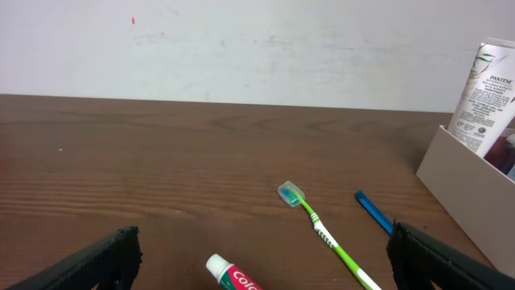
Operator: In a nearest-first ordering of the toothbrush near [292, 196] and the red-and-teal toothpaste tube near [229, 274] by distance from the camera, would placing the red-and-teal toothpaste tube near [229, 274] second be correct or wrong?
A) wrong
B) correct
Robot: A)
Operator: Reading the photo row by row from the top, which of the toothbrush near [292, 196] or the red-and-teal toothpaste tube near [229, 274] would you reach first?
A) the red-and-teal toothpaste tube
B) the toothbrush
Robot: B)
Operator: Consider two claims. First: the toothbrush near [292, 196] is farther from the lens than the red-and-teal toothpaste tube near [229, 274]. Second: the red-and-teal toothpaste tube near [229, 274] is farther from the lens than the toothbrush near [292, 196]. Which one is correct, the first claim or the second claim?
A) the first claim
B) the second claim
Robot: A)
